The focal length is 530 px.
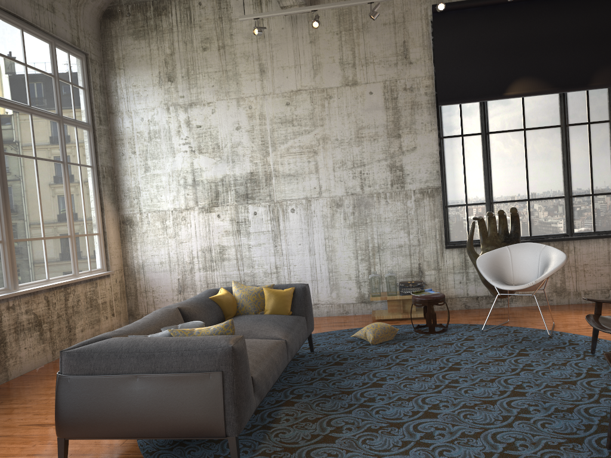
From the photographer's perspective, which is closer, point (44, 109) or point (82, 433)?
point (82, 433)

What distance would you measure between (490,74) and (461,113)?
656mm

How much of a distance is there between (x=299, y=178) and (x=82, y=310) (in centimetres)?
371

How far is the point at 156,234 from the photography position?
861cm

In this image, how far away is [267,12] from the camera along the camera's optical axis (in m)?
7.06

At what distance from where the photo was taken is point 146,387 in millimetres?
3356

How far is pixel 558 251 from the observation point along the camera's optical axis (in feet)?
20.6

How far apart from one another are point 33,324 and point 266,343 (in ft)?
11.7

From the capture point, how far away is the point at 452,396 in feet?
14.3

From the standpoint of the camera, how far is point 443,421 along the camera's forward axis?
3865 mm

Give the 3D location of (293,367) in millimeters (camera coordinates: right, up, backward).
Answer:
(-123, -1282, -5600)

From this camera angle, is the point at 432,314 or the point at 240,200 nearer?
the point at 432,314

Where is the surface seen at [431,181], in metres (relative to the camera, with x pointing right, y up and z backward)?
(1.88, 0.97, -7.92)

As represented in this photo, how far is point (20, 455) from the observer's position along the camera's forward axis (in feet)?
12.7

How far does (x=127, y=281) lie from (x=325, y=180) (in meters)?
3.66

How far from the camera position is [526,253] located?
6656mm

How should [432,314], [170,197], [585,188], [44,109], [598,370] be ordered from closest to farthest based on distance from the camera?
[598,370] → [432,314] → [44,109] → [585,188] → [170,197]

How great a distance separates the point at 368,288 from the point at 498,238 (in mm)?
2037

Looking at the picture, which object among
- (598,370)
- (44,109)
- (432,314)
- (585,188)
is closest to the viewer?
(598,370)

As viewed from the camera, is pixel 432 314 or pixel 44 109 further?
pixel 44 109

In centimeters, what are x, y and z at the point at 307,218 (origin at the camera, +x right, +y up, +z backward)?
(3, 43, -823)

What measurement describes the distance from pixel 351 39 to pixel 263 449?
632 cm

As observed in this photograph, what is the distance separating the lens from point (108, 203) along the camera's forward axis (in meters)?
8.43
